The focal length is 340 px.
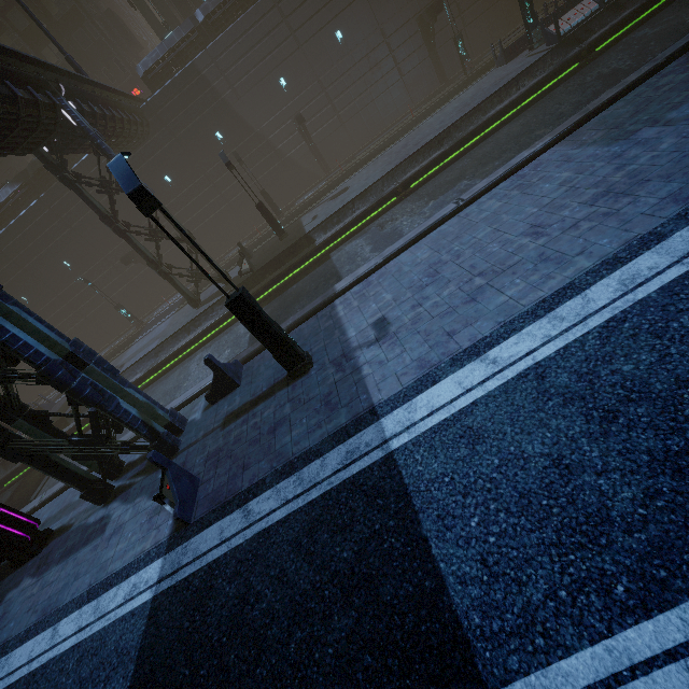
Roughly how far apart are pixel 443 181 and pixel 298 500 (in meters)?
15.2

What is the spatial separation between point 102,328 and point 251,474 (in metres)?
35.8

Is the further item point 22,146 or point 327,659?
point 22,146

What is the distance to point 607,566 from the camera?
3.11 m

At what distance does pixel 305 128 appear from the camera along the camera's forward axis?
28.0 m

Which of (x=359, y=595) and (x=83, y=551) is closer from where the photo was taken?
(x=359, y=595)

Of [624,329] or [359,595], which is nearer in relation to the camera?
[359,595]

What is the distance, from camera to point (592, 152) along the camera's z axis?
8.14m

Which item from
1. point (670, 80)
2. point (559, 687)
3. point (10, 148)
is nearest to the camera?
point (559, 687)

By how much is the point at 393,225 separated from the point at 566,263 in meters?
10.3

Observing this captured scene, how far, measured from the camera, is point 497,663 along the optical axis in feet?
10.1

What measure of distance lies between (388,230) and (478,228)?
7161mm

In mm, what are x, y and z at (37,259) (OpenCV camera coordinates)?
(-27003, -7425, 30266)

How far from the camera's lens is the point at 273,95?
27766 millimetres

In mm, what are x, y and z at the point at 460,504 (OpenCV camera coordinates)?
(1417, 1958, 4219)

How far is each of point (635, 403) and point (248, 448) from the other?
681 centimetres

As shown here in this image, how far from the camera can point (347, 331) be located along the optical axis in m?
8.82

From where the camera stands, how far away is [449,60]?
2875 centimetres

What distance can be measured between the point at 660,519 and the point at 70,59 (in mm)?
30131

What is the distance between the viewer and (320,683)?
374 cm

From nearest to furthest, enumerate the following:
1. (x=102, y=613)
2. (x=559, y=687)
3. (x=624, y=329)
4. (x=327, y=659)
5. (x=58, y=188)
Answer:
(x=559, y=687) < (x=327, y=659) < (x=624, y=329) < (x=102, y=613) < (x=58, y=188)

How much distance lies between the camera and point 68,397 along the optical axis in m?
8.01

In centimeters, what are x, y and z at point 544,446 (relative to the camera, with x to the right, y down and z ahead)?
(240, 122, 414)
